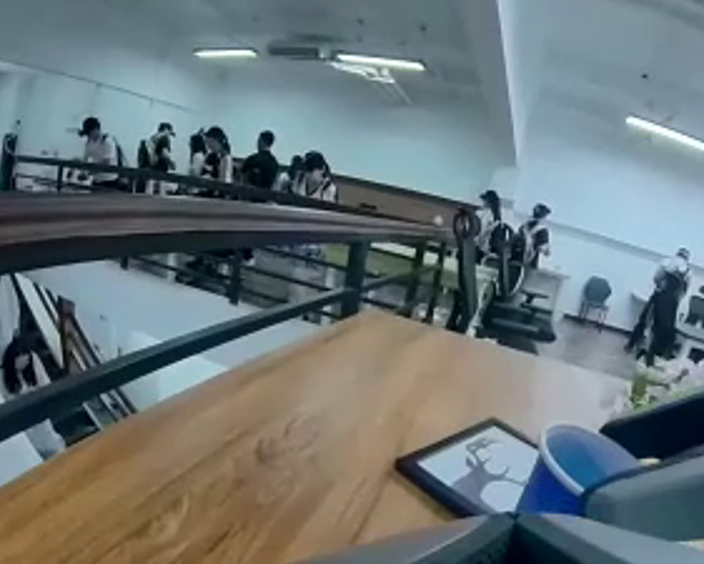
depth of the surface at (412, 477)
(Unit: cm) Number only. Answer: 38.3
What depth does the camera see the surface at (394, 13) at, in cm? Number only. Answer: 418.8
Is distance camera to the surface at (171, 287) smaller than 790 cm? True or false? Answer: True.
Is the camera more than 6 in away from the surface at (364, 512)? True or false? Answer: True.
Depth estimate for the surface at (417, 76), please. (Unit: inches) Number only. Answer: 213.5
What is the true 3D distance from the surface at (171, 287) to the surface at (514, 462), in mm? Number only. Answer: 3514
